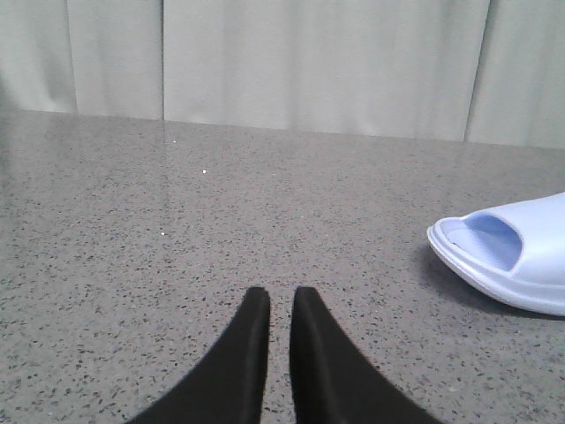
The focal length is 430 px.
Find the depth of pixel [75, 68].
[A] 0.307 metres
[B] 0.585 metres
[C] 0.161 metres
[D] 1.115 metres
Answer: [B]
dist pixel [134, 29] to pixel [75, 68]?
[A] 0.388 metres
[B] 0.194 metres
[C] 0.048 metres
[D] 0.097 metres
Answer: [D]
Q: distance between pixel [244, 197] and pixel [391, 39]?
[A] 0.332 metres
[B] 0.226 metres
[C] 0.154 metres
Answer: [A]
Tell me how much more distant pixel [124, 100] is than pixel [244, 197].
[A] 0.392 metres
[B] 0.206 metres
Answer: [B]
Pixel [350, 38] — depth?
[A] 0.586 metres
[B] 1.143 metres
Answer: [A]
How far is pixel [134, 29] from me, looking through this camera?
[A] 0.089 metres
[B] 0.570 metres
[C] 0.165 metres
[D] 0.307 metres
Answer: [B]
